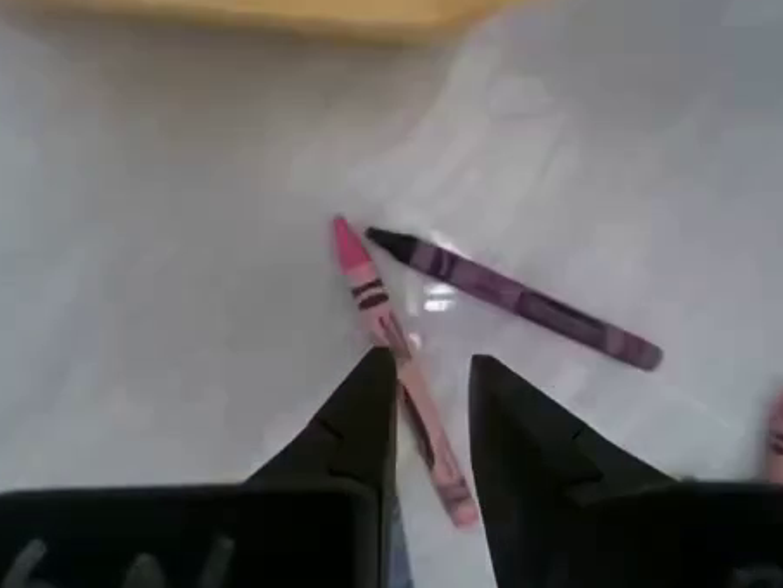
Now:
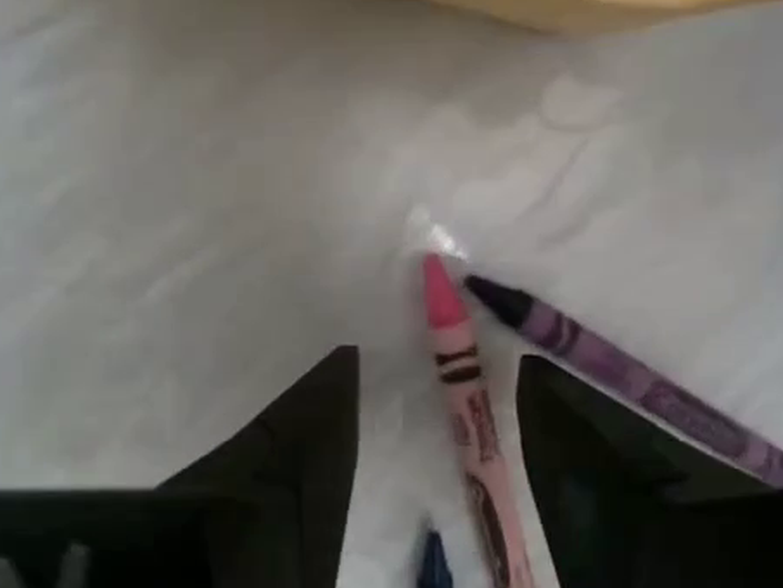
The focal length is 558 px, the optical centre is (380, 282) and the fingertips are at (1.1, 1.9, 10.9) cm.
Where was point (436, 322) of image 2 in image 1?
[347, 264]
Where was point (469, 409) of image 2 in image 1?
[380, 326]
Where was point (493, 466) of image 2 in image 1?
[407, 370]
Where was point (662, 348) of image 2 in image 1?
[531, 268]
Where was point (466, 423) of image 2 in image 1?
[380, 337]
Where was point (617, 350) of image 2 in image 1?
[491, 272]
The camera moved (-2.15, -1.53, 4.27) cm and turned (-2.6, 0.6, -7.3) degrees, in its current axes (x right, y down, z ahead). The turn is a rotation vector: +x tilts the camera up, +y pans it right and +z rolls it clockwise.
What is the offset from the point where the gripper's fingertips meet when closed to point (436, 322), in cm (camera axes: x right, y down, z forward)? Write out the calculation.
In image 1: (347, 264)
Lens distortion: small
Corrected for the turn = (347, 264) rotated by (2.6, -0.6, 7.3) degrees = (345, 234)
Shift in x = 345 - 436 = -91 px
Pixels from centre = 345 - 380 = -35 px
Depth = (focal length * move right - pixels from centre * move ahead) / shift = (558 * (-2.15) - (-35) * 4.27) / (-91) = (-1199.7 - (-149.45)) / (-91) = -1050.25 / (-91) = 11.5 cm
Right of the camera = (x - centre x) * depth / focal length = (436 - 380) * 11.5 / 558 = 1.2 cm
Down from the camera = (y - centre y) * depth / focal length = (322 - 282) * 11.5 / 558 = 0.8 cm
Offset = (right, down, depth) - fingertips = (1.2, 0.8, 11.5) - (1.1, 1.9, 10.9) = (0.1, -1.1, 0.6) cm
Between the fingers? maybe
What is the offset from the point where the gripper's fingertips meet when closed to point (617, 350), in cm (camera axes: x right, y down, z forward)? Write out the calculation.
In image 1: (491, 272)
Lens distortion: small
Corrected for the turn = (491, 272) rotated by (2.6, -0.6, 7.3) degrees = (487, 261)
Shift in x = 487 - 617 = -130 px
Pixels from centre = 487 - 380 = 107 px
Depth = (focal length * move right - pixels from centre * move ahead) / shift = (558 * (-2.15) - 107 * 4.27) / (-130) = (-1199.7 - 456.89) / (-130) = -1656.59 / (-130) = 12.7 cm
Right of the camera = (x - centre x) * depth / focal length = (617 - 380) * 12.7 / 558 = 5.4 cm
Down from the camera = (y - centre y) * depth / focal length = (350 - 282) * 12.7 / 558 = 1.5 cm
Offset = (right, down, depth) - fingertips = (5.4, 1.5, 12.7) - (1.1, 1.9, 10.9) = (4.3, -0.4, 1.8) cm
Between the fingers? no
